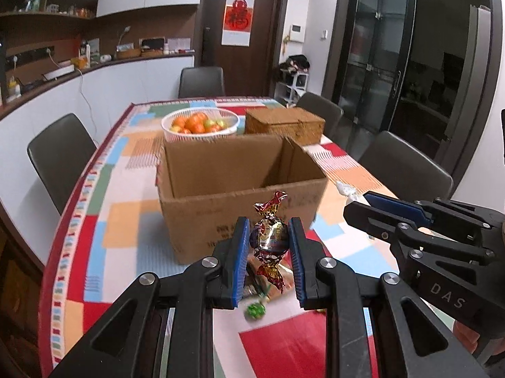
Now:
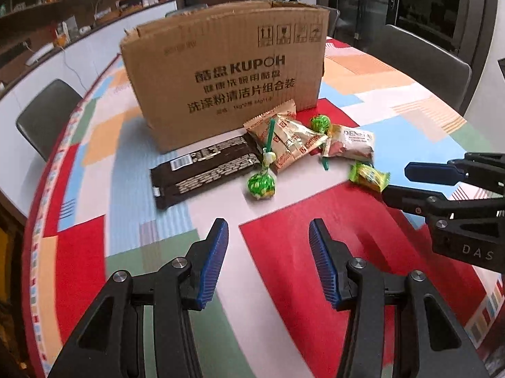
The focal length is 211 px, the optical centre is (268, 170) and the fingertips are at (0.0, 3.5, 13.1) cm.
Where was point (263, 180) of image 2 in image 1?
[258, 310]
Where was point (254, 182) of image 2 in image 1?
[251, 309]
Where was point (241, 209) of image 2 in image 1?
[241, 322]
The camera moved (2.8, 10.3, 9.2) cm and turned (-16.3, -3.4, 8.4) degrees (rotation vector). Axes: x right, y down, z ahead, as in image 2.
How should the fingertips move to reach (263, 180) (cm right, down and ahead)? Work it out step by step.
In image 1: (258, 310)
Lens distortion: too large to triangulate
Depth ≈ 18.4 cm
Right of the camera = (x - centre x) · depth / focal length = (263 - 268) · 18.4 / 211 = -0.4 cm
Down from the camera = (y - centre y) · depth / focal length = (180 - 170) · 18.4 / 211 = 0.9 cm
From the fingertips = (right, down, depth) - fingertips = (-0.4, 0.9, 18.4) - (0.0, 3.5, 13.1) = (-0.4, -2.6, 5.3) cm
Would the fingertips close on that exact spot? no
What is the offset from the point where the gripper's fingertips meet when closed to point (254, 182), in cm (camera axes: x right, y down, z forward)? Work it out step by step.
In image 1: (251, 309)
Lens distortion: too large to triangulate
Depth ≈ 18.8 cm
Right of the camera = (x - centre x) · depth / focal length = (254 - 268) · 18.8 / 211 = -1.2 cm
Down from the camera = (y - centre y) · depth / focal length = (182 - 170) · 18.8 / 211 = 1.1 cm
From the fingertips = (right, down, depth) - fingertips = (-1.2, 1.1, 18.8) - (0.0, 3.5, 13.1) = (-1.2, -2.4, 5.7) cm
Would the fingertips close on that exact spot? no
